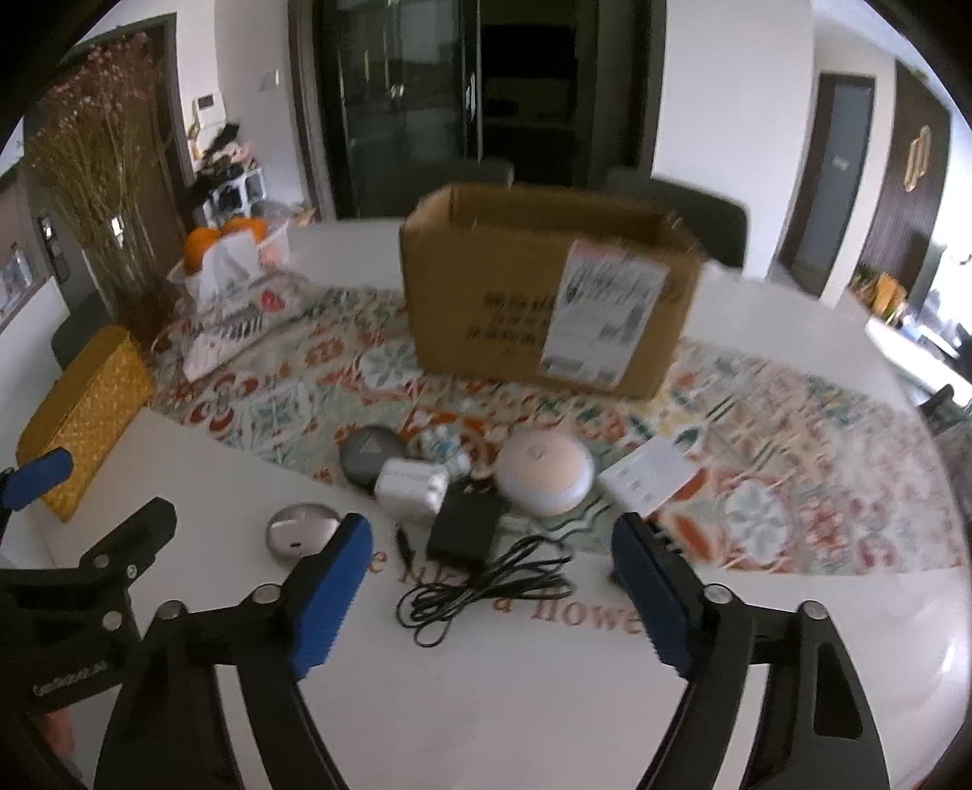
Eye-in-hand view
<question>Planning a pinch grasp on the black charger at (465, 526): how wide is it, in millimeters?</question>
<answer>41</answer>
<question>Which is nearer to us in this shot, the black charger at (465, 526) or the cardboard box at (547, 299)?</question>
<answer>black charger</answer>
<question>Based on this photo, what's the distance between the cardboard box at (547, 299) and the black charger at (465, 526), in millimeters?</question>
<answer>180</answer>
